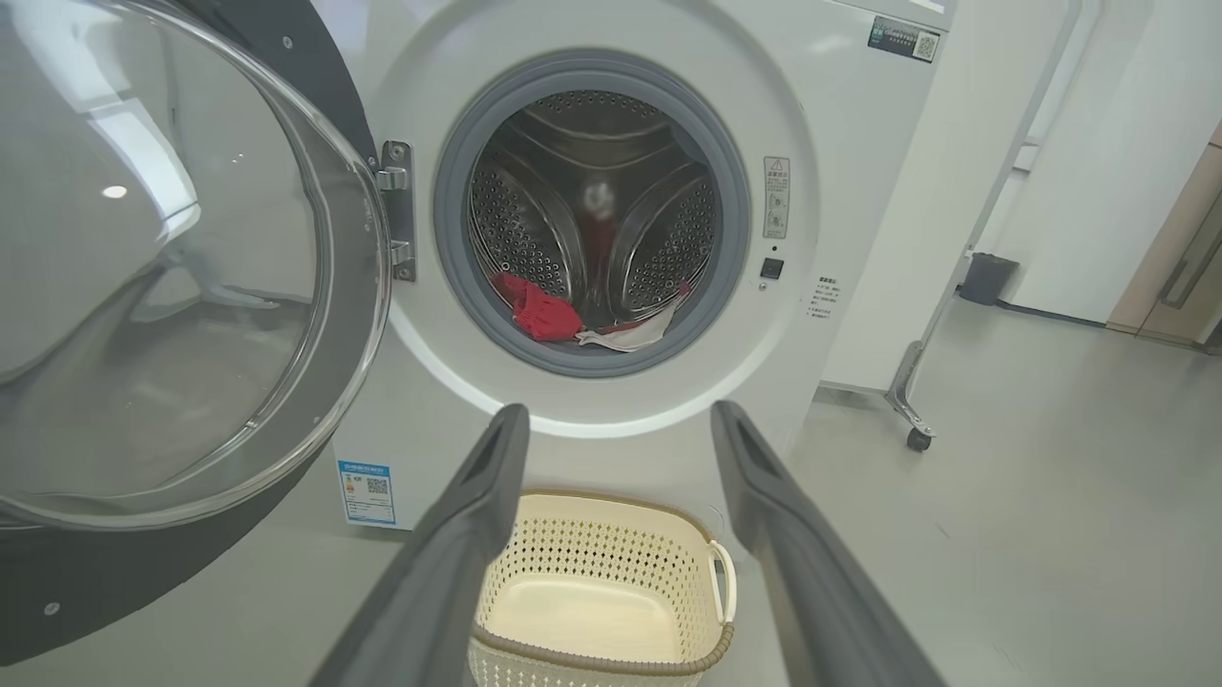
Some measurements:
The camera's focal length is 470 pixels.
Measured lengthwise in real life, which is shorter, the small blue sticker at (363, 478) or the grey rubber gasket? -> The small blue sticker.
Judging by the photo, is the grey rubber gasket more to the left or more to the right than the small blue sticker at (363, 478)? -> Right.
Toward the small blue sticker at (363, 478), how far does the white warning sticker at (774, 163) need to go in each camera direction: left/right, up/down, forward/back? -> Left: 47 cm / down: 34 cm / forward: 14 cm.
To head to the grey rubber gasket, should the small blue sticker at (363, 478) move down or up in the image? -> Up.
